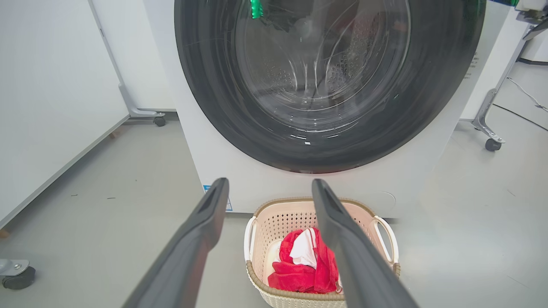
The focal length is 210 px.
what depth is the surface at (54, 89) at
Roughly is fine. 723mm
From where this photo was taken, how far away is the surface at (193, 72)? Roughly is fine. 356mm
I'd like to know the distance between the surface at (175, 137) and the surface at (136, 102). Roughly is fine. 336mm
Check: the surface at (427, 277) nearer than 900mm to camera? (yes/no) yes
